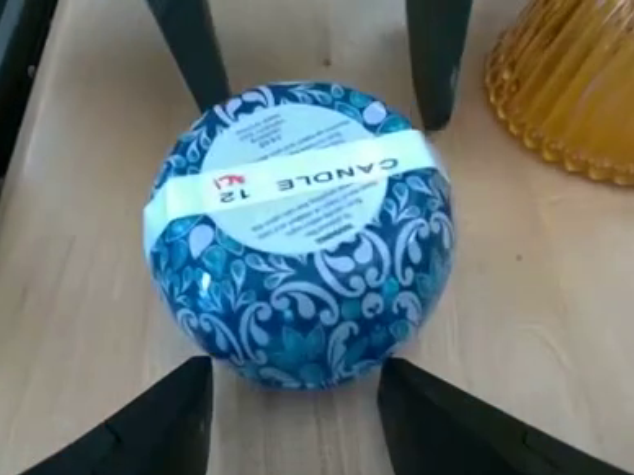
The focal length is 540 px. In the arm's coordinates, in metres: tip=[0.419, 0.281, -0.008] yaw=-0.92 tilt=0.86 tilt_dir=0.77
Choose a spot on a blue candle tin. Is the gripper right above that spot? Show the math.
Blue candle tin: at (301, 232)
Going straight down, the gripper lands at: (305, 384)
Offset right in the image ≈ 0.001 m
Offset up in the image ≈ 0.014 m
Image right, in the arm's axes = (cos(yaw), sin(yaw)) = (cos(-0.92), sin(-0.92)) = (0.606, -0.796)
Image up, in the arm's axes = (-sin(yaw), cos(yaw)) = (0.796, 0.606)
Move = offset right * image right + offset up * image up = 0.001 * (0.606, -0.796) + 0.014 * (0.796, 0.606) = (0.012, 0.008) m
Goal = tip + move = (0.419, 0.281) + (0.012, 0.008) = (0.431, 0.289) m
Distance to move = sqrt(0.012^2 + 0.008^2) = 0.014 m
Lined up (within 0.02 m)? 0.014 < 0.02, so yes
